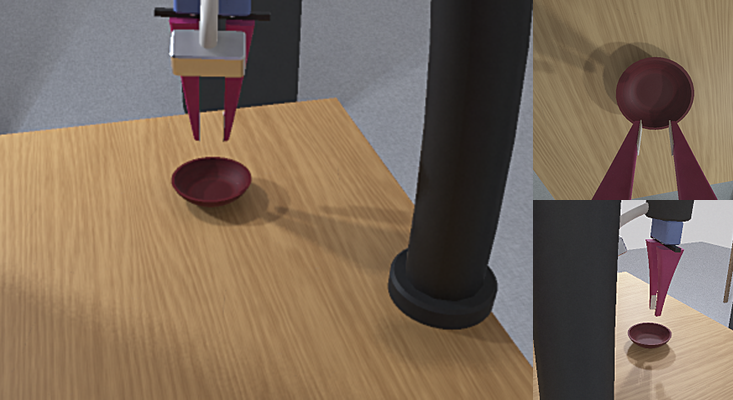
sensor-to-bowl near (655, 92) distance: 0.179 meters
straight-line distance the bowl near (655, 92) to the point at (540, 38): 0.128 meters
the point at (602, 65)/the point at (703, 169) closer to camera: the point at (602, 65)
the point at (650, 63) vs the point at (587, 145) nearer: the point at (650, 63)
the point at (723, 19) camera depth: 0.145 meters
the point at (540, 38) depth: 0.173 meters
the point at (639, 168) camera depth: 0.232 meters
